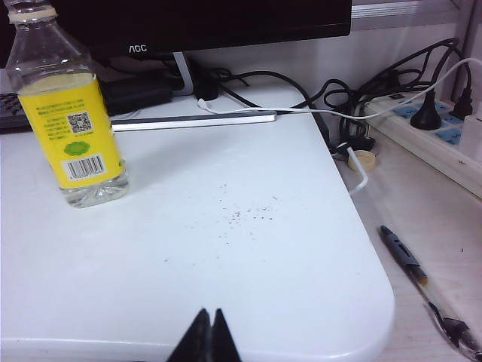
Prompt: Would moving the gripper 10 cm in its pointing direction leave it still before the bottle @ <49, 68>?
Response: yes

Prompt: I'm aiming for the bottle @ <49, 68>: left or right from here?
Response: left

